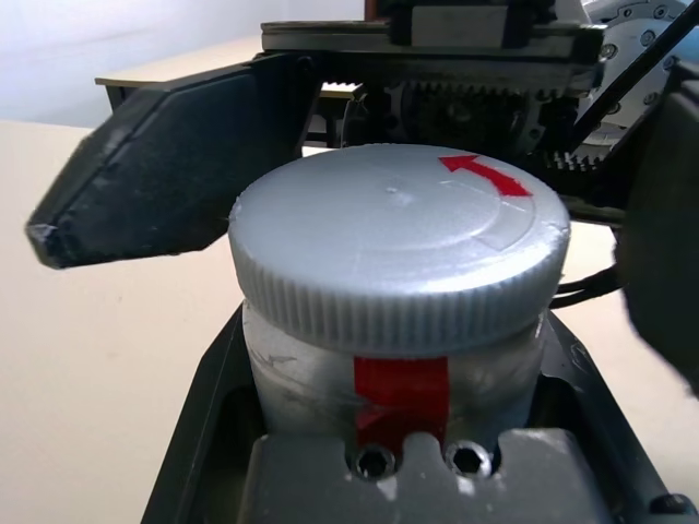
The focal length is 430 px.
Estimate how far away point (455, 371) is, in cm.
7.6
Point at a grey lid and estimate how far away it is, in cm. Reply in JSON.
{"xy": [387, 250], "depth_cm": 7.6}
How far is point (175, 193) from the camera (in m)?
0.09
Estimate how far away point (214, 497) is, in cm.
7.5
